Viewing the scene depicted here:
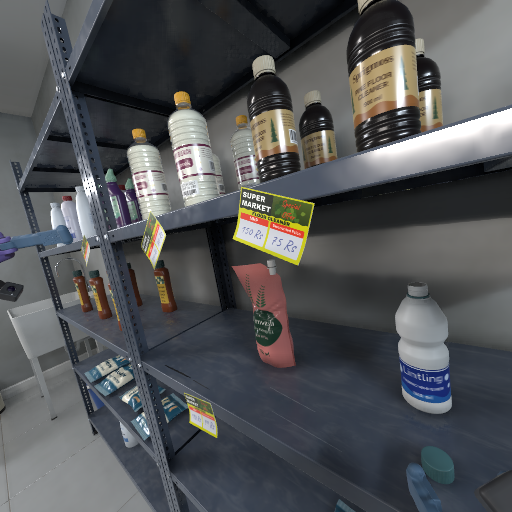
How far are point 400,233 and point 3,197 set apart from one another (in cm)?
330.4

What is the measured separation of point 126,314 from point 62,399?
2.204 metres

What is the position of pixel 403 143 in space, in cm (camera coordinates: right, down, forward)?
(11.6, -8.9, 18.4)

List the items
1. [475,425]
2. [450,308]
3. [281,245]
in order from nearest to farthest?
[281,245] < [475,425] < [450,308]

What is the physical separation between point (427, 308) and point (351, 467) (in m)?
0.241

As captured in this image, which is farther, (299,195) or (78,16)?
(78,16)

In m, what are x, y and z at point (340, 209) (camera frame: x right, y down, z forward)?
(0.230, -0.126, 0.633)

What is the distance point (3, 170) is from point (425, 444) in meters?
3.486

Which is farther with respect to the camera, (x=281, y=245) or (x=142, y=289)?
(x=142, y=289)

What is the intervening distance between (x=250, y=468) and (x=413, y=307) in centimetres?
70.8

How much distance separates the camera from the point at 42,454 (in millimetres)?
1513

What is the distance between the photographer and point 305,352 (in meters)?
0.580

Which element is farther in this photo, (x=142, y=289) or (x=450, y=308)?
(x=142, y=289)

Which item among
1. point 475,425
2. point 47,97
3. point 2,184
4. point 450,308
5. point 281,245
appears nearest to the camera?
point 281,245

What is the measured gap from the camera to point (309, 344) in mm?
613

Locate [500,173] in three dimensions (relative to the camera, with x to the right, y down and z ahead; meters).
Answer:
(0.456, -0.154, 0.434)

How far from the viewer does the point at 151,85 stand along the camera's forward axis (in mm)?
680

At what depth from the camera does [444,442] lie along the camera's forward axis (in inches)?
12.52

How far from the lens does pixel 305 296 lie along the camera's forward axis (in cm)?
76.4

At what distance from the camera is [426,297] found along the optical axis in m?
0.350

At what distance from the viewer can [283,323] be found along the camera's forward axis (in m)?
0.523

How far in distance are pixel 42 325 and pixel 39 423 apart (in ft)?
2.518

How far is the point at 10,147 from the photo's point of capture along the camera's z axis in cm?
230.2
